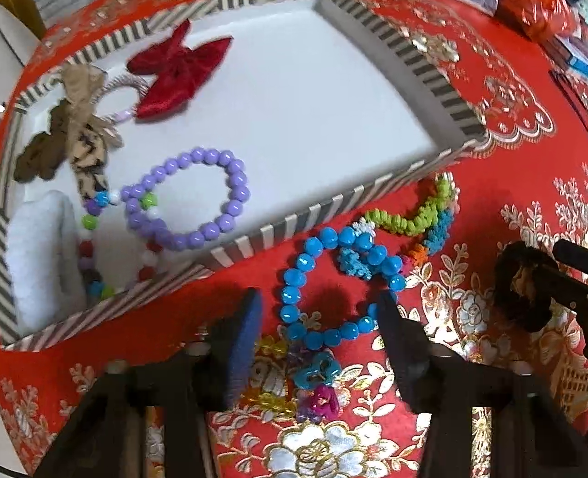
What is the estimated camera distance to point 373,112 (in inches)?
7.18

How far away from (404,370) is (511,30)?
1.972 feet

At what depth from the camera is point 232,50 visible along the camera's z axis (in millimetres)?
198

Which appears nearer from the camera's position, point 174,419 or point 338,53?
point 174,419

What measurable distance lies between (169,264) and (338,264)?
9.0 centimetres

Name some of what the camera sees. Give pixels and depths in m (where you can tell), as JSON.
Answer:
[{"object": "white cushion", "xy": [41, 255]}, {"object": "purple bead bracelet", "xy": [193, 200]}, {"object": "red embroidered tablecloth", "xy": [505, 186], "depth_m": 0.175}, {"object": "striped box", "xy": [253, 241], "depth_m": 0.121}, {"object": "blue bead bracelet", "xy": [335, 287]}, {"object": "red velvet bow", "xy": [179, 71], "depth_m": 0.165}]

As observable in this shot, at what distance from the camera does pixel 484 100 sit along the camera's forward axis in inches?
8.11

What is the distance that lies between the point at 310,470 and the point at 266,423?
0.124 feet

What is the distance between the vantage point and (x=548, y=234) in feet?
0.541

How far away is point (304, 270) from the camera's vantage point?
142mm

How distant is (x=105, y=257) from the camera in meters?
0.141

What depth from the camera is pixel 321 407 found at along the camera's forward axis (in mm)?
118

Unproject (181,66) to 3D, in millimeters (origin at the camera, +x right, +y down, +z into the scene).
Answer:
(-84, -123, 165)

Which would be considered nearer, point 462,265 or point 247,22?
point 462,265

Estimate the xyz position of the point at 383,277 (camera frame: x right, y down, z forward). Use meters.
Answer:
(0.047, 0.020, 0.143)

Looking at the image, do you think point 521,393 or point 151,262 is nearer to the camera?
point 521,393

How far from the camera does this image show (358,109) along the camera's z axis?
0.598 ft

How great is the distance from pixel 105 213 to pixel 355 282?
156mm
